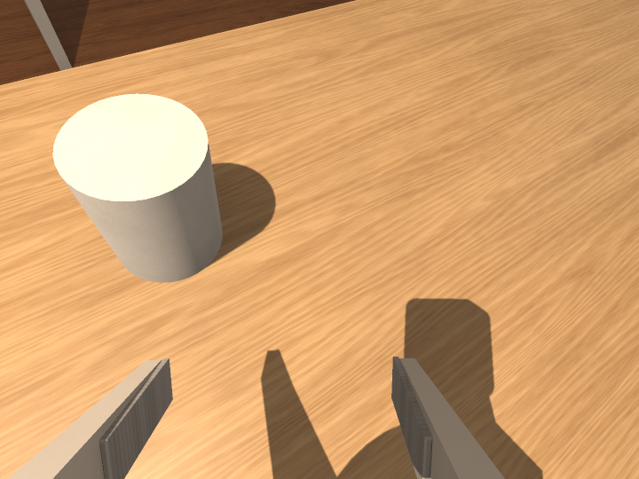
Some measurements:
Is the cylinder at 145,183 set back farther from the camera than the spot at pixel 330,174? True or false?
false
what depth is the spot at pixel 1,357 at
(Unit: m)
0.170 m
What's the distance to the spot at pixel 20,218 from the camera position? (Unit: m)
0.204 m
